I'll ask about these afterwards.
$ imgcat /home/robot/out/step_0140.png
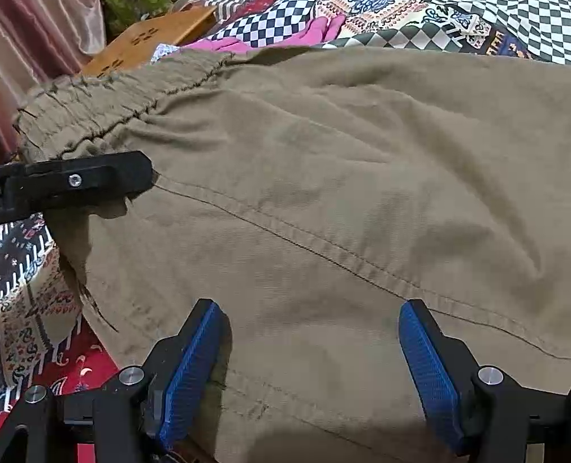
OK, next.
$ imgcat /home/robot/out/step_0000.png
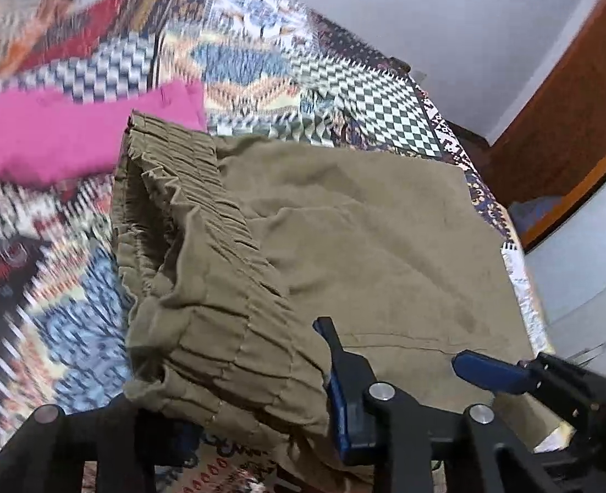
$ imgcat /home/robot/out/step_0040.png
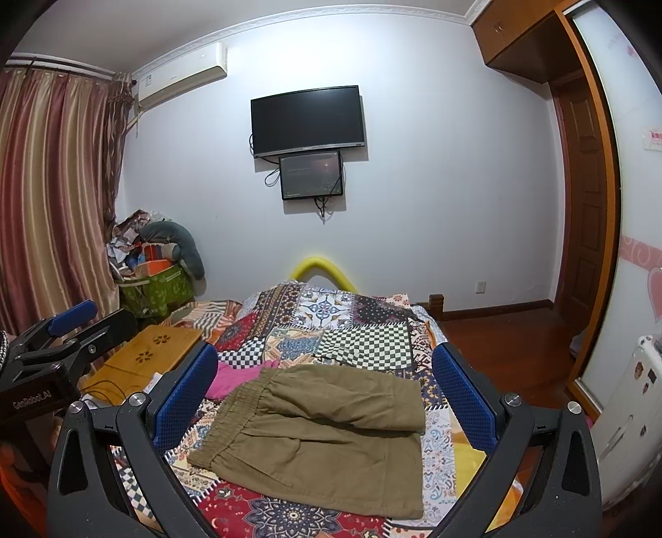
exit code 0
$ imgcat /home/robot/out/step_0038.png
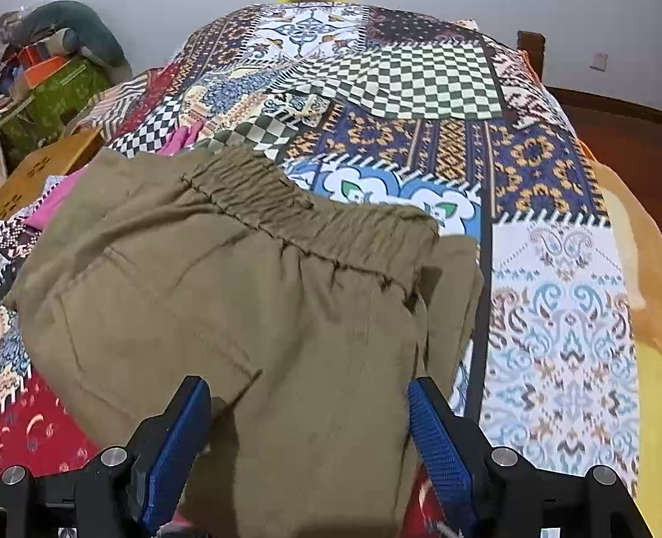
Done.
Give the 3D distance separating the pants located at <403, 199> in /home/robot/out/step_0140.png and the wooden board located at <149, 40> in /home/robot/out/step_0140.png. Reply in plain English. About 779 mm, straight-line.
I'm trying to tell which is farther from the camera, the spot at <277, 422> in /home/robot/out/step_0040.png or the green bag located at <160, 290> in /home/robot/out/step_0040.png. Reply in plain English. The green bag located at <160, 290> in /home/robot/out/step_0040.png, by depth.
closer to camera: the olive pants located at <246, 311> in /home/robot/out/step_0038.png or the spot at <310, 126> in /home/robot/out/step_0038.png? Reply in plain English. Closer: the olive pants located at <246, 311> in /home/robot/out/step_0038.png
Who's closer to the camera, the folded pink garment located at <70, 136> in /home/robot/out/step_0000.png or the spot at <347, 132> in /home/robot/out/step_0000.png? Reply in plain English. The nearer one is the folded pink garment located at <70, 136> in /home/robot/out/step_0000.png.
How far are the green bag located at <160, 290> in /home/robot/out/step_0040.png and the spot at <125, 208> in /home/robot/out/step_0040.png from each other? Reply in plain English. ~1030 mm
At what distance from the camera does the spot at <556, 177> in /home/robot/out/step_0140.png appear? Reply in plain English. The camera is 147 mm from the spot at <556, 177> in /home/robot/out/step_0140.png.
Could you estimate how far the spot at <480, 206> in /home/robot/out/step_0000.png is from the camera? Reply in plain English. Approximately 416 mm.
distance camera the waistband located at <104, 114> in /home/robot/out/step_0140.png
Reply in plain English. It's about 180 mm away.
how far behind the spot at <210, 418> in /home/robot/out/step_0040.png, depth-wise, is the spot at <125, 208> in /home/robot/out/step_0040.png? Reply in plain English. Around 1329 mm, I think.
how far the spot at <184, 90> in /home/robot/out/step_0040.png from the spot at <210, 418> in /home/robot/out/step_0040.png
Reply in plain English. Close to 2247 mm.
